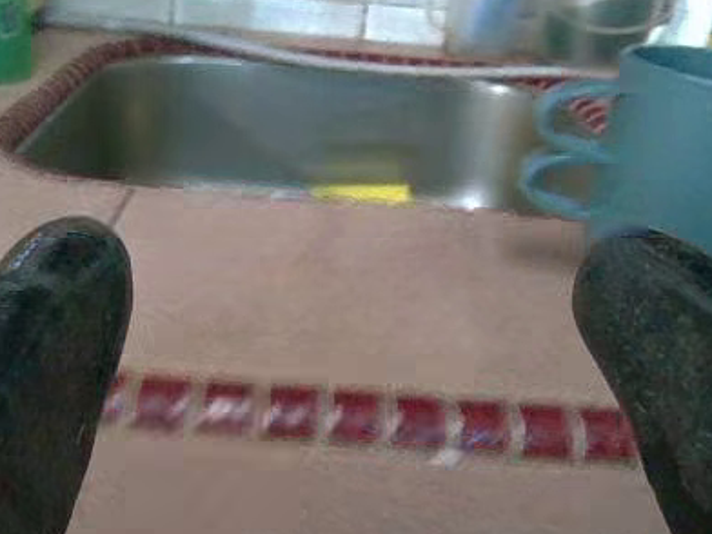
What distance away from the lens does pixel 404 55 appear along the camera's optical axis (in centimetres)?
68.5

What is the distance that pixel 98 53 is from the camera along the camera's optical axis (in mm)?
590

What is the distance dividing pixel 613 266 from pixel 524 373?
0.164m

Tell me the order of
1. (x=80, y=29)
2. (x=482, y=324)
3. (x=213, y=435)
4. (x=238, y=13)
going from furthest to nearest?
(x=238, y=13), (x=80, y=29), (x=482, y=324), (x=213, y=435)

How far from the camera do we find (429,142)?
2.264 feet

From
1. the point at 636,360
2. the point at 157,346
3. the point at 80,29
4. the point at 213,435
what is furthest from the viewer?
the point at 80,29

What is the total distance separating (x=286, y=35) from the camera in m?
0.716

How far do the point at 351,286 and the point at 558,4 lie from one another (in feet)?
1.500

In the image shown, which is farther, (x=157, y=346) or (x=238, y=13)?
(x=238, y=13)

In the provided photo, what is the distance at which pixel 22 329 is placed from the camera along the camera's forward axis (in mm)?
70

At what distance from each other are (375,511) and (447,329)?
2.85 inches

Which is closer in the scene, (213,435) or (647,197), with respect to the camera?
(213,435)

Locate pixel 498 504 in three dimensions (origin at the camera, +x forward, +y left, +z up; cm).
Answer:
(23.8, -4.4, -7.3)

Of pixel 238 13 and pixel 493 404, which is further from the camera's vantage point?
pixel 238 13

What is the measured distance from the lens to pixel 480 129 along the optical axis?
0.679 m

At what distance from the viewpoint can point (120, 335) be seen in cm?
9.9

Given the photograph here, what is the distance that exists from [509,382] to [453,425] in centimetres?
3.1

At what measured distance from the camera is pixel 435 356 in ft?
0.854

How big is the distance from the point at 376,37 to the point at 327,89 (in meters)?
0.111

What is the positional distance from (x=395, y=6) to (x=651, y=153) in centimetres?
49.9

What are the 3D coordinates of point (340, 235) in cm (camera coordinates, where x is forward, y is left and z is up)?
(33.1, 0.8, 1.5)

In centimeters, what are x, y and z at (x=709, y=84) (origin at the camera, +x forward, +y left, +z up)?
(25.9, -12.3, 6.4)

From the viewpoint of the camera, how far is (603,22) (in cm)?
63.1
